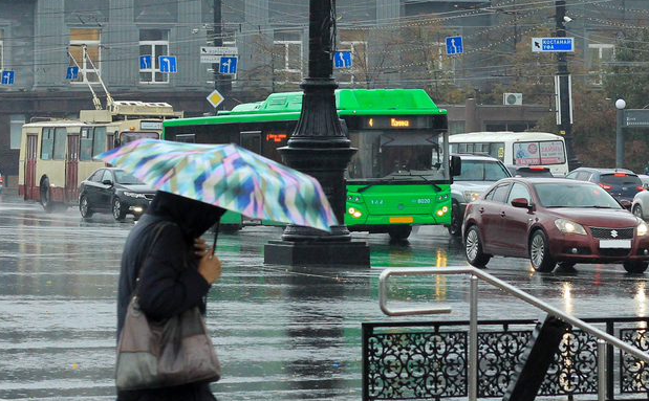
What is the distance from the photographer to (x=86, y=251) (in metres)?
31.2

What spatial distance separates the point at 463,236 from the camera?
30.8 meters

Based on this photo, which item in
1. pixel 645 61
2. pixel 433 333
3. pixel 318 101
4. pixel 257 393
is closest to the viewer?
pixel 433 333

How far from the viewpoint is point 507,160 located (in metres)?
61.4

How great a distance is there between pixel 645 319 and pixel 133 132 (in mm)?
45226

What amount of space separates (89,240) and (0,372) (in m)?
20.8

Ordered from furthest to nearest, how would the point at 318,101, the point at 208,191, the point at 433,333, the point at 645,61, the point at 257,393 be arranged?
the point at 645,61
the point at 318,101
the point at 257,393
the point at 433,333
the point at 208,191

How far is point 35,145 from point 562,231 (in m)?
37.2

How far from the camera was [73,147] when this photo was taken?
58.9 m

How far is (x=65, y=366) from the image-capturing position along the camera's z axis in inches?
588

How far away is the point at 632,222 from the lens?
91.0 feet

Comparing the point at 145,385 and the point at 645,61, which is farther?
the point at 645,61

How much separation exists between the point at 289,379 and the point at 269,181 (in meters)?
7.23

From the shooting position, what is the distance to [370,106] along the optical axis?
3716cm

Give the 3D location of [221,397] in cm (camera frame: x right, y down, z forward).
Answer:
(-72, 139, 1311)

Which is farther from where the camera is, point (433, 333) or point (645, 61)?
point (645, 61)

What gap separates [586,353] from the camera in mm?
11342

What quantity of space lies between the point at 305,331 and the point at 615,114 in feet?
197

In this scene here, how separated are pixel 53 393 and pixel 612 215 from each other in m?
16.1

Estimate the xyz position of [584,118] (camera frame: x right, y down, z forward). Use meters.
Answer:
(10.74, -3.38, 77.17)

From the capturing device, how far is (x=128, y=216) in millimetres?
47348

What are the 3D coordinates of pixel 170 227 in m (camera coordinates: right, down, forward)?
(-0.58, 0.10, 7.07)
